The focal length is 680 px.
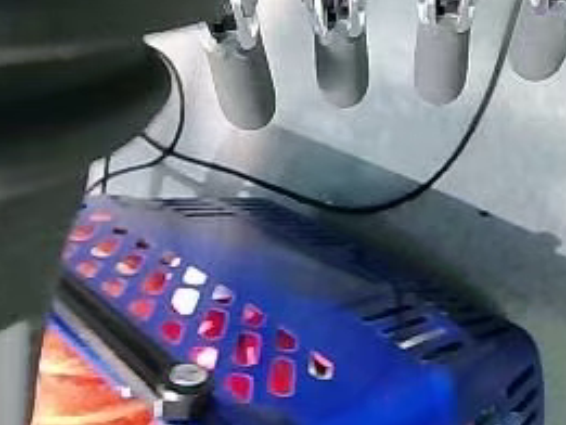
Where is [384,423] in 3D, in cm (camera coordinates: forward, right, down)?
(30.2, 4.6, 9.6)

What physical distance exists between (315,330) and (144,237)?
141mm

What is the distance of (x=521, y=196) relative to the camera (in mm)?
543

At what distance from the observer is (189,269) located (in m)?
0.399

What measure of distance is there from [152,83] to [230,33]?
0.304 ft

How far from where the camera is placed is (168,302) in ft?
1.192

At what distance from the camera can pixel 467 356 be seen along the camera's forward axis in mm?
396

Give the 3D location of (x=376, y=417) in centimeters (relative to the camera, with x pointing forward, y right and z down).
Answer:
(30.0, 4.1, 9.2)

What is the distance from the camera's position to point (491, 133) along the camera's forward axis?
561mm

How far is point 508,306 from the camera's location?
1.826 feet

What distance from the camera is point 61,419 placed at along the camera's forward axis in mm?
482

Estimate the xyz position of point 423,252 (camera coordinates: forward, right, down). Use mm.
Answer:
(612, 128, 36)

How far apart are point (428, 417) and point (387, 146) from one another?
351mm

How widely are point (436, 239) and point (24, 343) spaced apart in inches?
21.88

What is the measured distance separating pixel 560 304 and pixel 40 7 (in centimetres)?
53.6

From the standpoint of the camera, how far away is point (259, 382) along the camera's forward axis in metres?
0.292

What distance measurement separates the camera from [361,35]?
0.174 m
